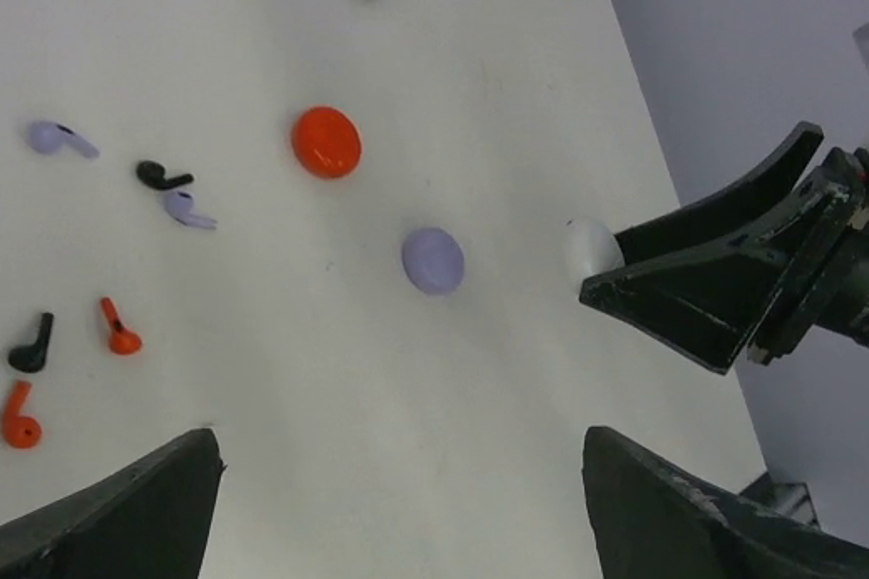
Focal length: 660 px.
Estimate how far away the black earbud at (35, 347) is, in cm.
30.5
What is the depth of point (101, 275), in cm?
34.5
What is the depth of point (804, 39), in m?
0.692
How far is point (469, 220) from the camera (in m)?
0.530
